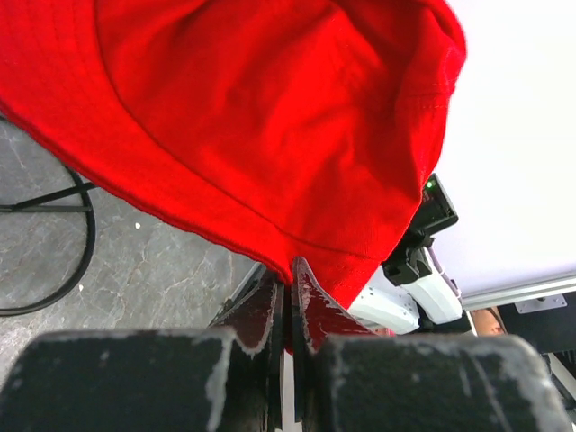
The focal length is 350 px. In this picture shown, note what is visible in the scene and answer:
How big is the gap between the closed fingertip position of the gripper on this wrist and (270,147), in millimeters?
74

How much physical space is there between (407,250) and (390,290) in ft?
0.527

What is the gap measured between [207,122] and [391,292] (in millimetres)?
496

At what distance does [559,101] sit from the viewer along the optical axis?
728 millimetres

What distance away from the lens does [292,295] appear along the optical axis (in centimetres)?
10.1

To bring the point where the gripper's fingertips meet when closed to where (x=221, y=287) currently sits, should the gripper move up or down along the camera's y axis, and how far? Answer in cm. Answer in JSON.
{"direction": "down", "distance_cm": 8.4}

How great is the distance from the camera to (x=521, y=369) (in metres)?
0.032

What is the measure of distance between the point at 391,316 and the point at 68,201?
1.657 ft

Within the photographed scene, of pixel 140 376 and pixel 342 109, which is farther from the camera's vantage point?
pixel 342 109

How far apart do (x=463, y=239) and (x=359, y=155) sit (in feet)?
2.386

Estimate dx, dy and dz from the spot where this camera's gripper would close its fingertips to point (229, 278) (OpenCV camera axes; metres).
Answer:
(-0.094, 0.077, 0.384)

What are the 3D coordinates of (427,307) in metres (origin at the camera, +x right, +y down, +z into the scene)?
(0.223, 0.154, 0.585)

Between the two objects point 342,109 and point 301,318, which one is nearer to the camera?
point 301,318

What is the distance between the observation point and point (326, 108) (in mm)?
210

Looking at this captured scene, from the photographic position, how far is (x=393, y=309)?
0.591 m

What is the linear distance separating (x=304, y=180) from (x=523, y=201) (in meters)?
0.783

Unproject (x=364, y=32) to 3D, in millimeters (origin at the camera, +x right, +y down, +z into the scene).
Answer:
(43, -111, 212)

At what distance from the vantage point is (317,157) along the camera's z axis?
206 mm

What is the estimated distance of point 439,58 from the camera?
0.196 meters

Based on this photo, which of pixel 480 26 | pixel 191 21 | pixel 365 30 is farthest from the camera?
pixel 480 26

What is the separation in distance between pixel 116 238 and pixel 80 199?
49 millimetres

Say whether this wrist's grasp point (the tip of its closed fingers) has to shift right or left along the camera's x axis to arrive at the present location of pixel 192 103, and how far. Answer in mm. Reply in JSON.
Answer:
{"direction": "left", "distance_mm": 50}

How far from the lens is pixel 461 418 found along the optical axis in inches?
1.15

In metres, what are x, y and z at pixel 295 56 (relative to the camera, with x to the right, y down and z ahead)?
(0.001, -0.092, 0.203)

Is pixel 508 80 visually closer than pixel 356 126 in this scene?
No

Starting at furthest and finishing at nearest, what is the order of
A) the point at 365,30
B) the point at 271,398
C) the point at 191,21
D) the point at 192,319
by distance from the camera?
the point at 192,319, the point at 365,30, the point at 191,21, the point at 271,398

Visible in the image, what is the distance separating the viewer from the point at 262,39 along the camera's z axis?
200 mm
